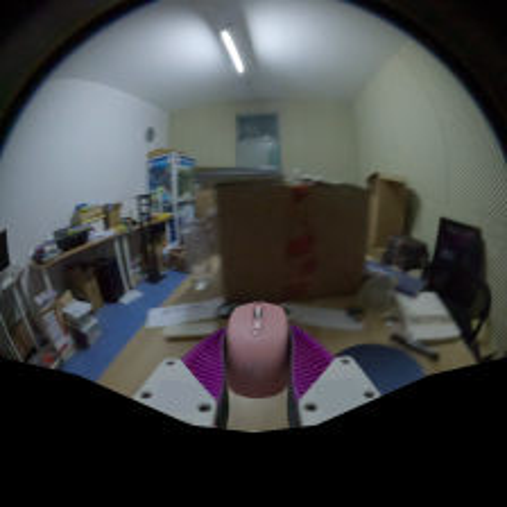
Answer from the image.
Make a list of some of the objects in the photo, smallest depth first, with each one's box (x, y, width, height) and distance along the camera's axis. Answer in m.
dark blue mouse pad: [335, 344, 91, 50], 0.240 m
white paper sheet: [283, 303, 81, 27], 0.442 m
cardboard box: [215, 183, 154, 120], 0.481 m
white paper sheet: [147, 299, 77, 29], 0.497 m
clear plastic bottle: [181, 220, 29, 70], 0.572 m
black backpack: [383, 235, 45, 37], 1.403 m
cardboard box: [367, 172, 40, 77], 1.704 m
cardboard box: [104, 204, 18, 25], 1.934 m

